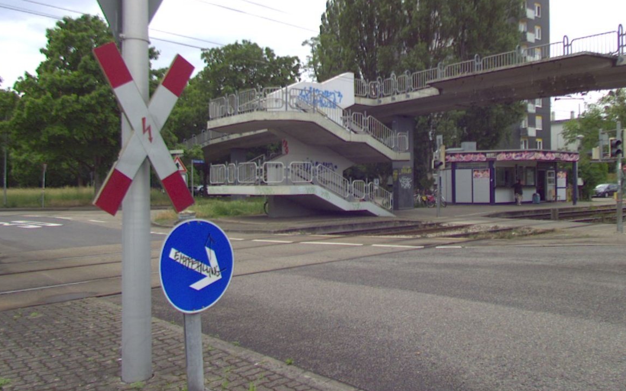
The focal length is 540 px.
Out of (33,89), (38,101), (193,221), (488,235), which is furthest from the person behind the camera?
(33,89)

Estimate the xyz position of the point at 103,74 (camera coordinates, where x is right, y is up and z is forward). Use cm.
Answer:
(-1397, 792, 3686)

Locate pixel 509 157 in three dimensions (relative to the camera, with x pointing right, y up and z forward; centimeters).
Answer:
(1198, 222, 3231)

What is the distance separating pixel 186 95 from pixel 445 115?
102 ft

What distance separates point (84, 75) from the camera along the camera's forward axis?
36484 mm

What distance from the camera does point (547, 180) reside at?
114 ft

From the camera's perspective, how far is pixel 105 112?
4240 centimetres

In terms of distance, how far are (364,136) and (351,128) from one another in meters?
3.32

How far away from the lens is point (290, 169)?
80.2 ft

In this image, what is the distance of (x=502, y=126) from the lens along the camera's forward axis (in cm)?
5564

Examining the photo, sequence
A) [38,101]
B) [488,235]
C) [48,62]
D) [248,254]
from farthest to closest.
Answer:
[48,62] → [38,101] → [488,235] → [248,254]

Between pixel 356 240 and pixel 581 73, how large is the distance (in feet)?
43.9

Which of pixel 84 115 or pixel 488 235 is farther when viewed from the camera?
pixel 84 115

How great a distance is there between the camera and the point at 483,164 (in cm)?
3167

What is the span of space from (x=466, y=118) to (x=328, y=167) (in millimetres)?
36883

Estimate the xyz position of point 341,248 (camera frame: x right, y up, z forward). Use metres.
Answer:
(0.65, -1.14, 12.06)

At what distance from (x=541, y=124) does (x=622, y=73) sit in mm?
53550

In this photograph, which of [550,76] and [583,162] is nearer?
[550,76]

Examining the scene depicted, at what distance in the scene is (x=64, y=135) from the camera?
3796 centimetres

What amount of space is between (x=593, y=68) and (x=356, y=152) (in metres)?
10.7

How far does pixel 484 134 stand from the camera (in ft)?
186

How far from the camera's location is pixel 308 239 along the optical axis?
13.6 meters

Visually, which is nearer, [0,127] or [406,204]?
[406,204]
